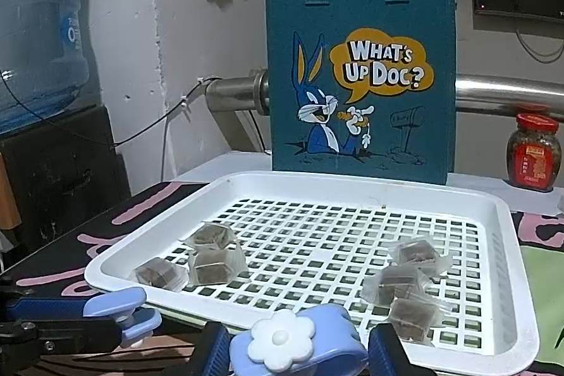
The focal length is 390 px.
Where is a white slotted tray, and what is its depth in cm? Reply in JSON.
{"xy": [312, 237], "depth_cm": 35.4}
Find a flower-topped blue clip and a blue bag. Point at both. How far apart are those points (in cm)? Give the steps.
Flower-topped blue clip: pixel (291, 354), depth: about 11.1 cm
Blue bag: pixel (365, 45), depth: about 47.1 cm
Difference across the image: about 29.9 cm
Depth difference = 47.1 - 11.1 = 36.0 cm
Straight-line distance = sqrt(difference across the image^2 + depth difference^2) = sqrt(29.9^2 + 36.0^2) = 46.8 cm
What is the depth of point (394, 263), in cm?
30.2
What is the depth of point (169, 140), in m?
0.60
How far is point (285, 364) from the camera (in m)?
0.11
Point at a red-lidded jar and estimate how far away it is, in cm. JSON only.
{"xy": [533, 148], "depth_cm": 44.6}
